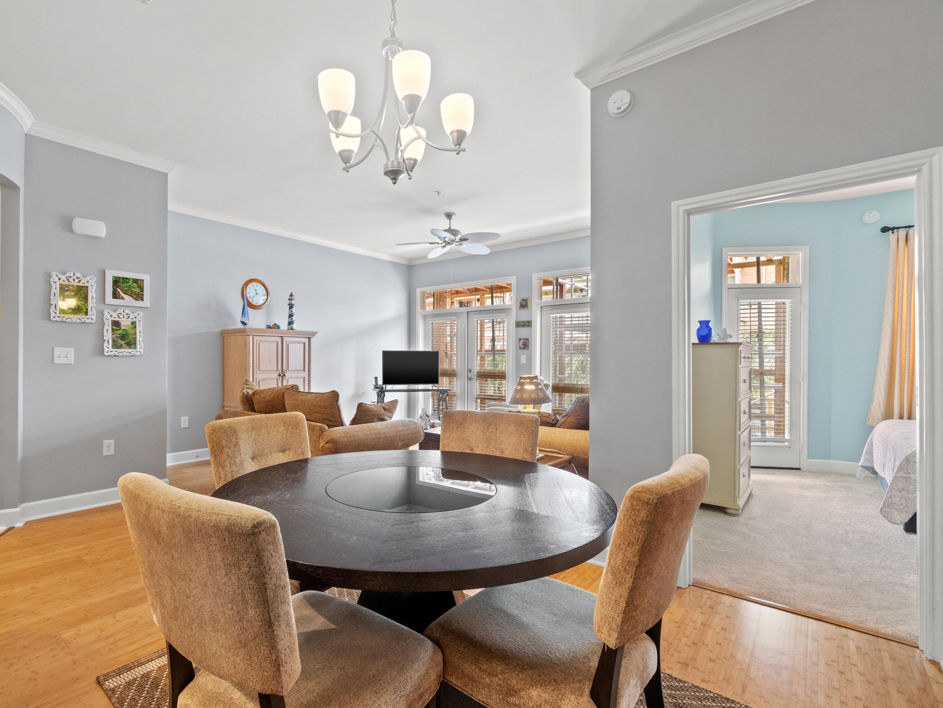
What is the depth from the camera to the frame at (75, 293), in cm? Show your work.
Edge pixels: (72, 271), (73, 322)
Physical size across the view ≈ 41.0 cm
Size in pixels = √((73 - 72)² + (322 - 271)²) = 51 px
Focal length ≈ 450 px
Distance = focal length · physical size / size in pixels = 450 · 41.0 / 51 = 361.8 cm
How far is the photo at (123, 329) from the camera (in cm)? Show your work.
Edge pixels: (123, 308), (123, 355)
Physical size across the view ≈ 40.8 cm
Size in pixels = 355 - 308 = 47 px
Distance = focal length · physical size / size in pixels = 450 · 40.8 / 47 = 390.6 cm
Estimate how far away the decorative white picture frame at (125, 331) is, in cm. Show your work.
Edge pixels: (123, 308), (123, 355)
Physical size across the view ≈ 40.5 cm
Size in pixels = 355 - 308 = 47 px
Distance = focal length · physical size / size in pixels = 450 · 40.5 / 47 = 387.8 cm
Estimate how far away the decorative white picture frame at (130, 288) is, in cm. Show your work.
Edge pixels: (104, 288), (150, 288)
Physical size across the view ≈ 40.2 cm
Size in pixels = 150 - 104 = 46 px
Distance = focal length · physical size / size in pixels = 450 · 40.2 / 46 = 393.3 cm
